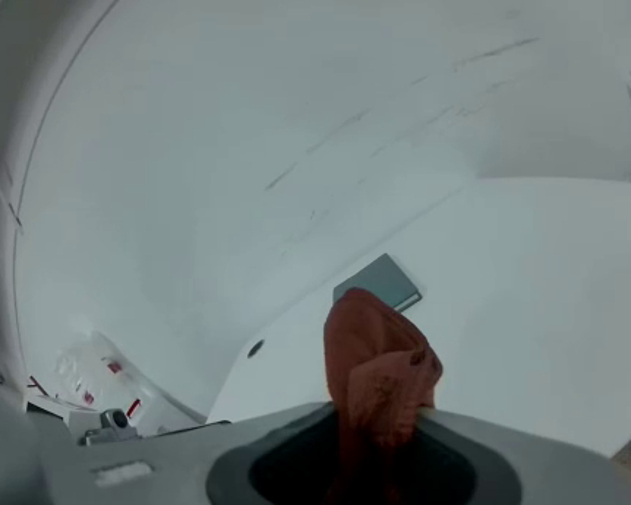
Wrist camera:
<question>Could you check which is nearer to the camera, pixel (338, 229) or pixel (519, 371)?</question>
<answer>pixel (519, 371)</answer>
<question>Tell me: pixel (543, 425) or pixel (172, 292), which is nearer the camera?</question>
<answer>pixel (543, 425)</answer>
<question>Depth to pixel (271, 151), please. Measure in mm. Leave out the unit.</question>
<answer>628</answer>
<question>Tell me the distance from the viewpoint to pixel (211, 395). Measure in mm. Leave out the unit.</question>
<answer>911</answer>
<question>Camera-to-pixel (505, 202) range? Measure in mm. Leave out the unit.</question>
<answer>342</answer>
